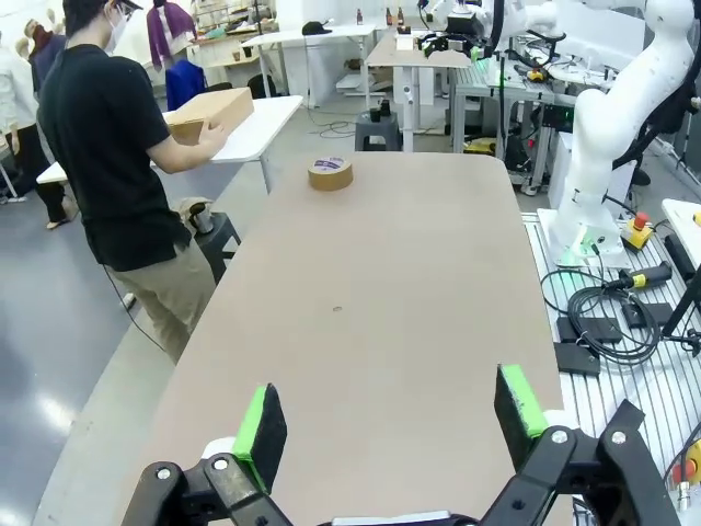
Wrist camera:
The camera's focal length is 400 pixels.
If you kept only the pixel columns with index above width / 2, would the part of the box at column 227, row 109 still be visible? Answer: No.
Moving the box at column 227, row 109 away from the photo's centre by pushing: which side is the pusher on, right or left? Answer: Right.
